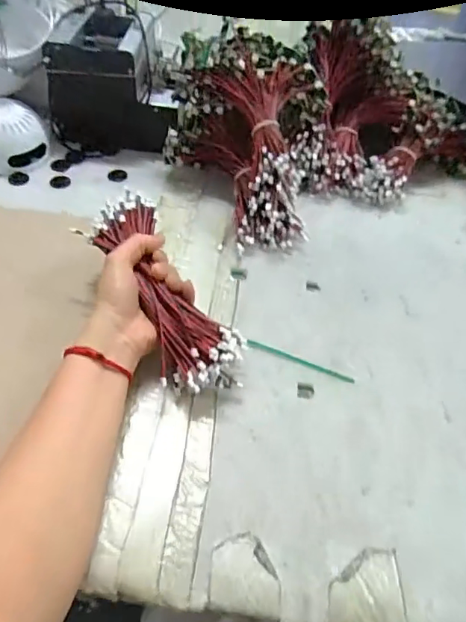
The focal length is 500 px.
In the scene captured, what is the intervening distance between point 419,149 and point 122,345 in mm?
507

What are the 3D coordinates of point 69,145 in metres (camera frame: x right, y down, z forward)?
(-0.226, -0.228, 0.690)

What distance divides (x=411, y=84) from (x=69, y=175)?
48.3 cm

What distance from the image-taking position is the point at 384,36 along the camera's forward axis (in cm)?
63.5

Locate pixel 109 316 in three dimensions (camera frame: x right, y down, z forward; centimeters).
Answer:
(-10.6, 0.5, 42.8)

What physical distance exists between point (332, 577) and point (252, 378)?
0.604 feet

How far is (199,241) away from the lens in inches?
23.32

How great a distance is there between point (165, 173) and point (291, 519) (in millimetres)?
462

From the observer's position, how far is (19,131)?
0.637 meters

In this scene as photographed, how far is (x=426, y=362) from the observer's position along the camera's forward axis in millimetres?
526

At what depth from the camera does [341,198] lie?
672 mm

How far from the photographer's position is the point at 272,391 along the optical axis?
487mm

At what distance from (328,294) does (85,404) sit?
1.025 ft

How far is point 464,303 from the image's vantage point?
587 millimetres

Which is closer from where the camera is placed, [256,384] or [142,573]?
[142,573]

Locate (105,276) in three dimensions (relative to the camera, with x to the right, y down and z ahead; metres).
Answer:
(-0.113, -0.030, 0.444)

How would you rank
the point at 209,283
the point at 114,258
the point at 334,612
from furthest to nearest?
the point at 209,283, the point at 114,258, the point at 334,612

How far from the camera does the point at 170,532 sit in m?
0.396

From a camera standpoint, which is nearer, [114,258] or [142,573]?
[142,573]

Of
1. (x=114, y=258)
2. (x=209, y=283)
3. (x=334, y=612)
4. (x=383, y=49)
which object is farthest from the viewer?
(x=383, y=49)

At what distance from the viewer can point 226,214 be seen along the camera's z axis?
0.628 metres

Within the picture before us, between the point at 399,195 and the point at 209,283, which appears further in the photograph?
the point at 399,195

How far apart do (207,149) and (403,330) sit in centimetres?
32.1
